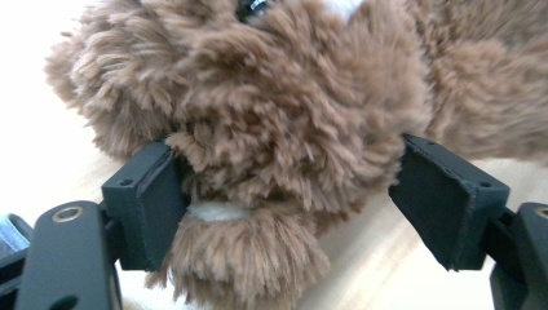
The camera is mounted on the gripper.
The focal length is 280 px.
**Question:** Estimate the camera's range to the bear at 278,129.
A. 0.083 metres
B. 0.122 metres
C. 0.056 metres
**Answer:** A

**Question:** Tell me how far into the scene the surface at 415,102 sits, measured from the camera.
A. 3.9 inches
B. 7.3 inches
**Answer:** A

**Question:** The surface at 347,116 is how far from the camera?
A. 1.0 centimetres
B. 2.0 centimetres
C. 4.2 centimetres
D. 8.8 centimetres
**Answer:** D

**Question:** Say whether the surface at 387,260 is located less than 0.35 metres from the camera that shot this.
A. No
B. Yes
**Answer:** B

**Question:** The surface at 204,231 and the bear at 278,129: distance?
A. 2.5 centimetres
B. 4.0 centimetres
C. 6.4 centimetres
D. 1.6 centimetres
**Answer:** B

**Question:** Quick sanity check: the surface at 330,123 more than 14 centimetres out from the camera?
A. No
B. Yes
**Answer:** A

